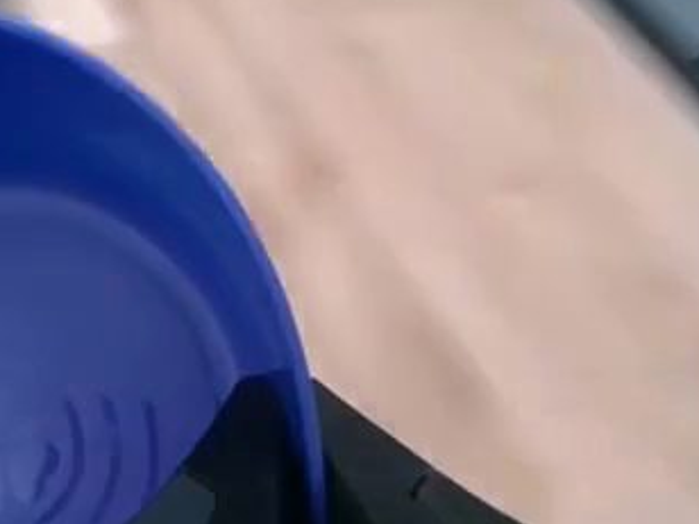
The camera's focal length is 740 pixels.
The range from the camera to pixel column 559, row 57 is 35.1cm.
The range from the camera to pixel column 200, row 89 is 32.0cm.
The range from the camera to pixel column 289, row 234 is 29.5cm.
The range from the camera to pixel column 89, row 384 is 12.1cm.
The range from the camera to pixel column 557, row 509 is 26.2cm.
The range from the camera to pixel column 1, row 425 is 11.8cm.
